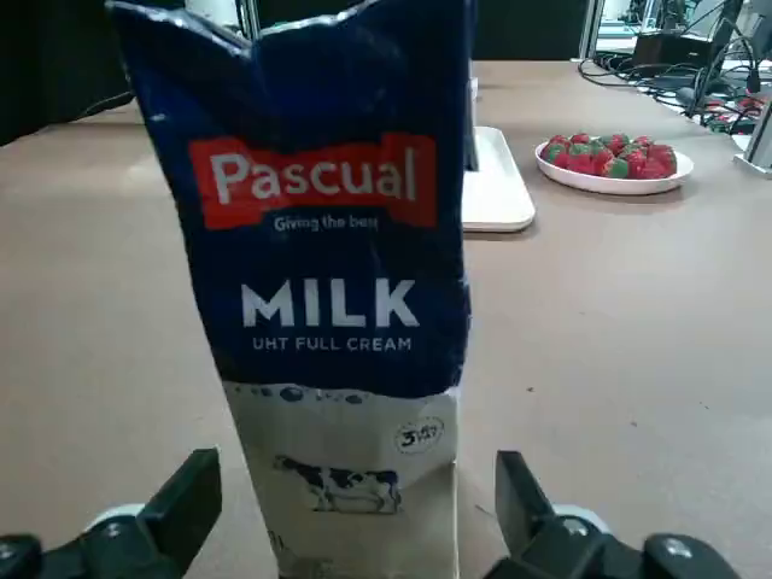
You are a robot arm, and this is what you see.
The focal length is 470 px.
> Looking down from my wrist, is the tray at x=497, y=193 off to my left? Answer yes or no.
No.
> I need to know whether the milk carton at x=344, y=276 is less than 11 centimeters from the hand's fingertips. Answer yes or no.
Yes.
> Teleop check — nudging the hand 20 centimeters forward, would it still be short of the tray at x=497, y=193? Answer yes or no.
Yes.
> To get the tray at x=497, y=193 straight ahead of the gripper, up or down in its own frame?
Up.
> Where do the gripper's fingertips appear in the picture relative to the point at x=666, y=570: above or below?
Above.
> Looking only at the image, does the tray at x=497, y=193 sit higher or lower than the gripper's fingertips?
Higher.
